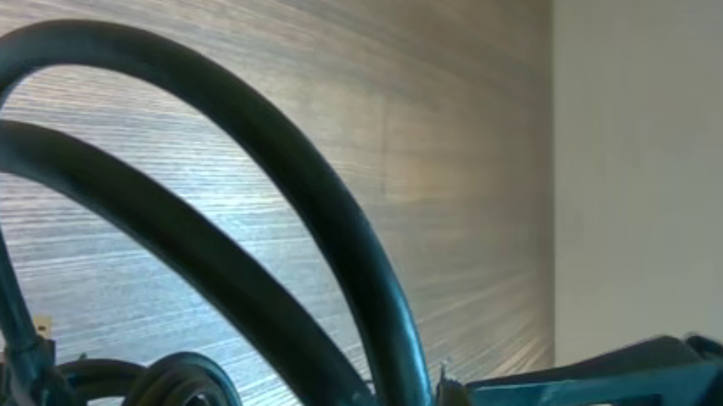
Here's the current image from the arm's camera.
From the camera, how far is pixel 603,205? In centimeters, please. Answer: ~84 cm
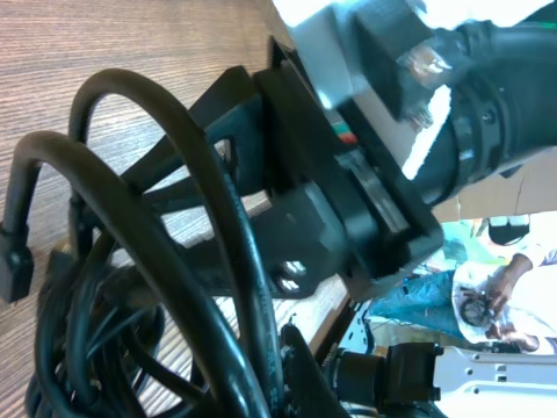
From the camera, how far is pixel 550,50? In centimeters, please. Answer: ~13 cm
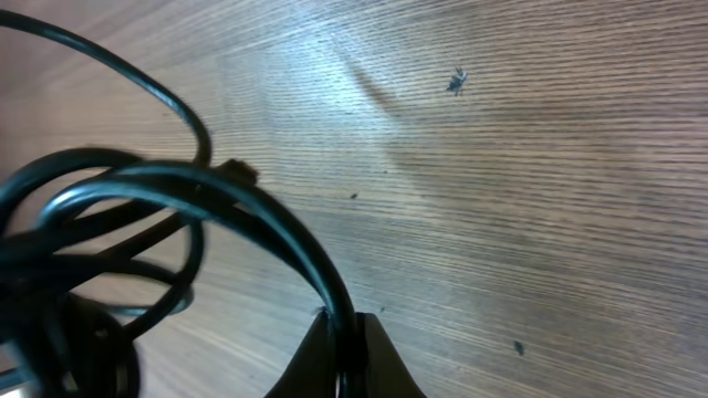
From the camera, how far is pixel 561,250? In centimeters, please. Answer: ~16 cm
